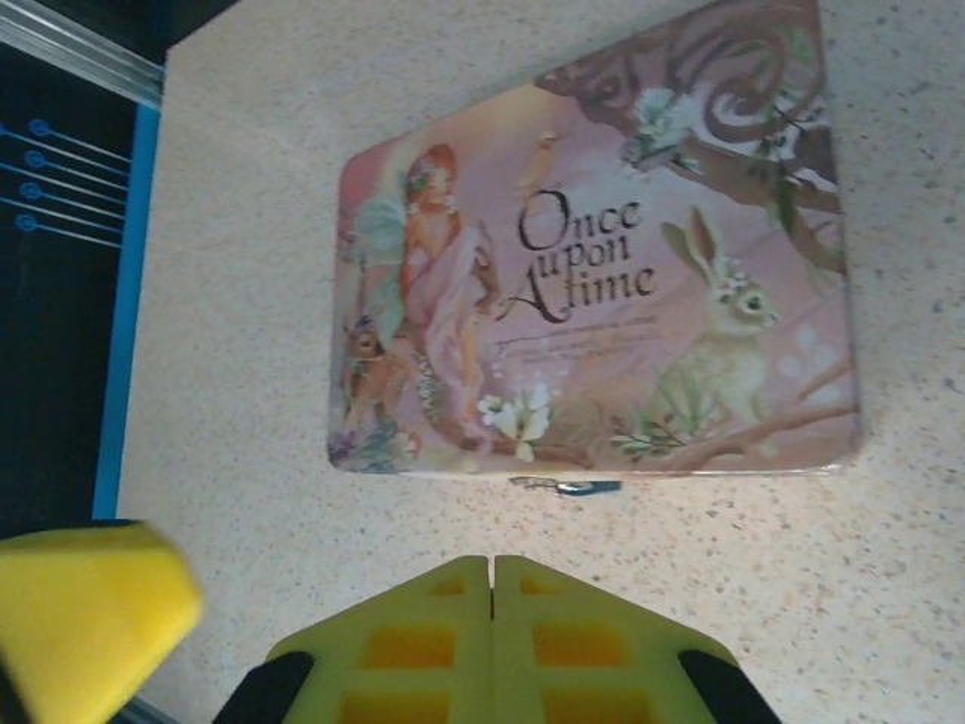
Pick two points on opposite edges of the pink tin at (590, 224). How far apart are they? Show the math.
True size ≈ 17.6 cm
Endpoints: (588, 55), (594, 471)
Size in the image = √((594 - 588)² + (471 - 55)²) = 416 px
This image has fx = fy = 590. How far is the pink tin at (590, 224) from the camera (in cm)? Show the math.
Depth = focal length · true size / size in the image = 590 · 17.6 / 416 = 25.0 cm
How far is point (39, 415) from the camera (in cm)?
65.2
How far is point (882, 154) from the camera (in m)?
0.258
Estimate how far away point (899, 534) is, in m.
0.239
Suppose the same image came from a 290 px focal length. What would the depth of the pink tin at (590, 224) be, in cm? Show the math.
Depth = focal length · true size / size in the image = 290 · 17.6 / 416 = 12.3 cm
